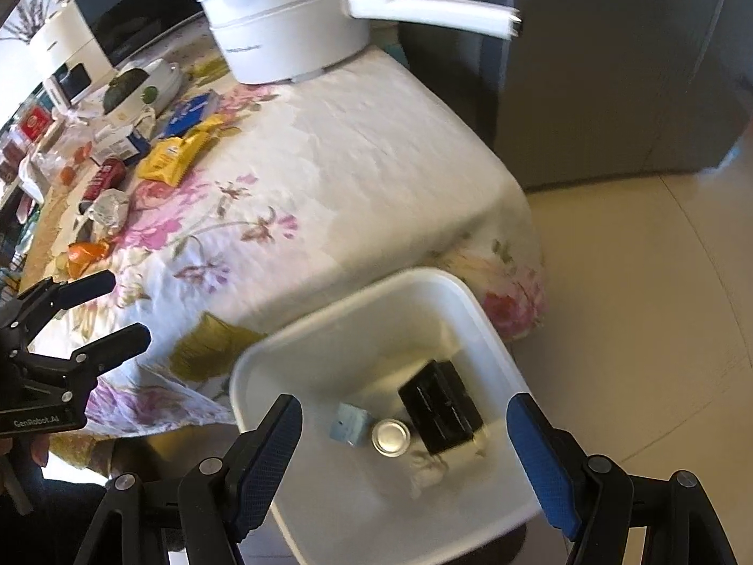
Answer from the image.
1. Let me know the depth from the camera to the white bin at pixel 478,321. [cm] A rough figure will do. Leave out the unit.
26
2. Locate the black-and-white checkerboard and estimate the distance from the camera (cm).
No black-and-white checkerboard in this image
